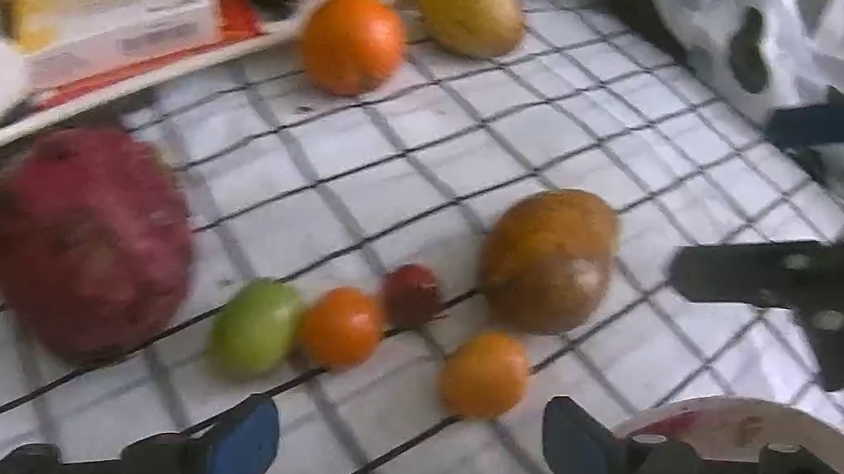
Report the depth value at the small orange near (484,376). approximately 19.7cm
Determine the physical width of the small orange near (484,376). approximately 3.3cm
